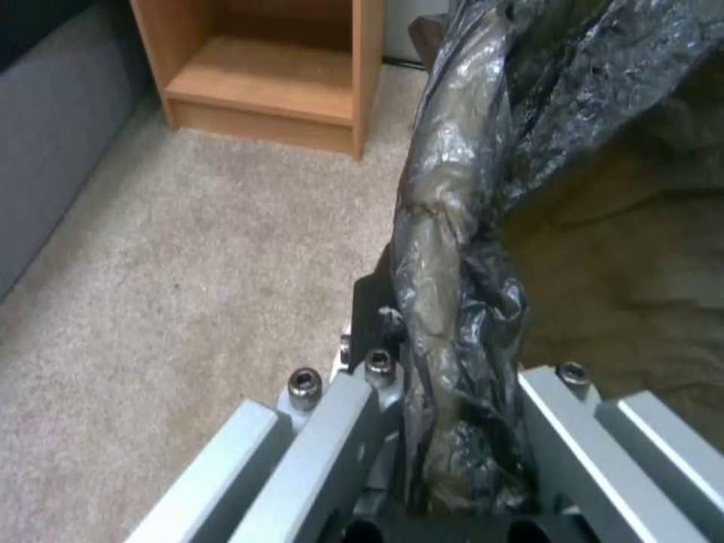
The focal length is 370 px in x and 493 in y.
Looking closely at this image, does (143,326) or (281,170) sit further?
(281,170)

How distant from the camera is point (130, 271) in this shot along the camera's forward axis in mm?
521

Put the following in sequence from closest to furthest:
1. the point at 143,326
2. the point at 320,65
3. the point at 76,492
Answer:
the point at 76,492 < the point at 143,326 < the point at 320,65

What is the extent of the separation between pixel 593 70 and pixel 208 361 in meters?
0.443

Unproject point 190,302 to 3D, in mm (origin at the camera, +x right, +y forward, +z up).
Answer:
(-234, 497, -26)

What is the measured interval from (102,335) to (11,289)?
0.158 metres

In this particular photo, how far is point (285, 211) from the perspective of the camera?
0.598 meters

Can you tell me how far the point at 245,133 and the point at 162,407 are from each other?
0.417m

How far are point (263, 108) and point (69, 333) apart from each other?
390 mm

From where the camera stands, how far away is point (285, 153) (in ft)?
2.220

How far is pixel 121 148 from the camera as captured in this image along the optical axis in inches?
26.16

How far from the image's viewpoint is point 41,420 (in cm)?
41.0

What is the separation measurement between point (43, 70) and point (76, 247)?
0.193m

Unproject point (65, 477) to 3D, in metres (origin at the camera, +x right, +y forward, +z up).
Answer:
(-0.312, 0.380, -0.157)

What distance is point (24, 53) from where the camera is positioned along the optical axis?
0.490 metres

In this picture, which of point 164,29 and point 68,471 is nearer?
point 68,471

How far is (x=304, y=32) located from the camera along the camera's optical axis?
0.794 metres

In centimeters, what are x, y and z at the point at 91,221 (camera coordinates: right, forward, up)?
(-42.8, 57.1, 6.7)

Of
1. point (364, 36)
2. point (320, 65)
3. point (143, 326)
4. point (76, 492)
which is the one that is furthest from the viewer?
point (320, 65)

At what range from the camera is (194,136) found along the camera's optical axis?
69.1cm

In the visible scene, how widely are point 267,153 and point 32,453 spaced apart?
18.16 inches

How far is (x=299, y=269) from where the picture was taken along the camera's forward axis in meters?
0.534

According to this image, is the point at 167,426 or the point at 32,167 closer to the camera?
the point at 167,426
